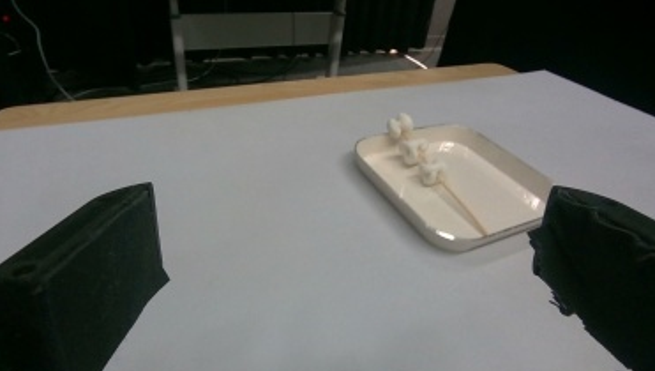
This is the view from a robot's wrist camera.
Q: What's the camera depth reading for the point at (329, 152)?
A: 15.1 inches
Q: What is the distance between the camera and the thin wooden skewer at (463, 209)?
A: 13.1 inches
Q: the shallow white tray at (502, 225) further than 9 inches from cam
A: Yes
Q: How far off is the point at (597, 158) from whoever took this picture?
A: 17.3 inches
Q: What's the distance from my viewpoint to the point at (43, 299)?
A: 2.1 inches
